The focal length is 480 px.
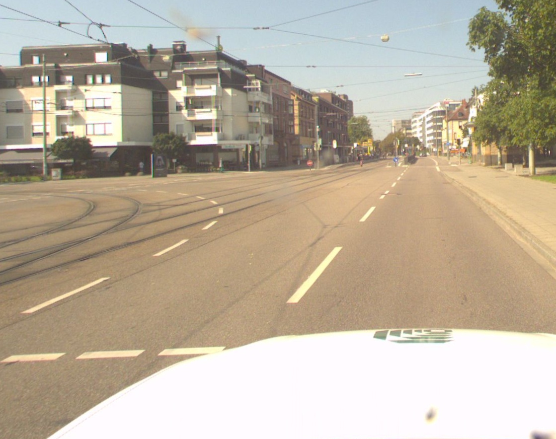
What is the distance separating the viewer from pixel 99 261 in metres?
8.99

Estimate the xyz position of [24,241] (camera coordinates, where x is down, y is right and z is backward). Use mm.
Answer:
(335, -5020, -12031)

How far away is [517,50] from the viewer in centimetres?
1276

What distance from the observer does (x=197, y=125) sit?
64.7 meters

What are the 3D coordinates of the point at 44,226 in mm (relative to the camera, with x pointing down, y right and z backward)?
(46, -5687, -14596)

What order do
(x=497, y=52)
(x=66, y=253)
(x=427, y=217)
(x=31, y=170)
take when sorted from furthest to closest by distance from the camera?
(x=31, y=170) > (x=497, y=52) > (x=427, y=217) > (x=66, y=253)

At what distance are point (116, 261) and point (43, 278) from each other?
3.64 feet

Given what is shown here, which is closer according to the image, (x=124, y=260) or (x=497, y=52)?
(x=124, y=260)

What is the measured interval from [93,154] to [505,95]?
4276cm

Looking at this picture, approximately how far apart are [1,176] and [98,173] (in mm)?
8949

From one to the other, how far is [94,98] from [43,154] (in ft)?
29.7

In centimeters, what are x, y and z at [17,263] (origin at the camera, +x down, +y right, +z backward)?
(61, -401, -943)

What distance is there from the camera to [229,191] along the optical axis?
24.4m

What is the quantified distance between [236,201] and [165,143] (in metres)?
40.7

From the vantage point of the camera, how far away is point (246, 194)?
22279 millimetres

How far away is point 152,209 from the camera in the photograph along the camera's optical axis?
58.5 feet

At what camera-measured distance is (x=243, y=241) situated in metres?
9.61

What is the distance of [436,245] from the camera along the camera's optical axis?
25.1ft

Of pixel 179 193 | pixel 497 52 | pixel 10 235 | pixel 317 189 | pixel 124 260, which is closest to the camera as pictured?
pixel 124 260

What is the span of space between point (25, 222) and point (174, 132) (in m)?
48.3

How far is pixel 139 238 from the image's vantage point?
37.6 ft

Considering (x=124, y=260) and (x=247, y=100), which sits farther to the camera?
(x=247, y=100)

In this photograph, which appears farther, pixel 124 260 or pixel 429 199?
pixel 429 199
